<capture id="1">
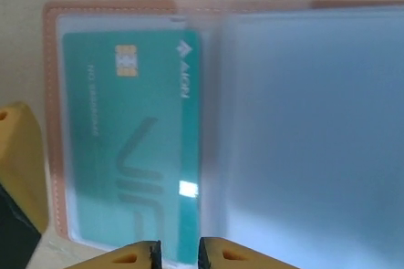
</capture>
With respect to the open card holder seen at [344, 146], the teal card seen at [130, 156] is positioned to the left in the frame.
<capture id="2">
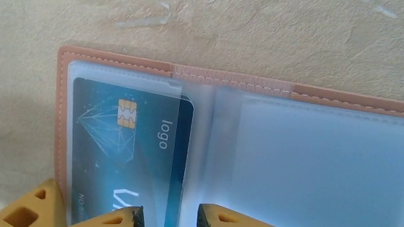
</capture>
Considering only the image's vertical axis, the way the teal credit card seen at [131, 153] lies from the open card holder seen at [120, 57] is down.
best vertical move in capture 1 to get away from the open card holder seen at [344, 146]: down
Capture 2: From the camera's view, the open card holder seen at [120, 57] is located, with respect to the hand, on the left.
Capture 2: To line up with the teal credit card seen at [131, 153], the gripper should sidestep left.
